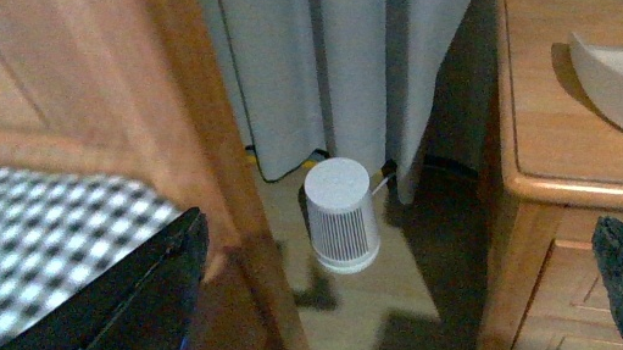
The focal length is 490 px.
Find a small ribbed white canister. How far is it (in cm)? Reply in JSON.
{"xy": [341, 212], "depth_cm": 79.2}
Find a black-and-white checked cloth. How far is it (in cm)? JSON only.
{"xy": [40, 244], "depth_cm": 38.2}
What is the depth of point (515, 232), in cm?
44.7
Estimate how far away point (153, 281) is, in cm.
8.0
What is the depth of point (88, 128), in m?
0.381
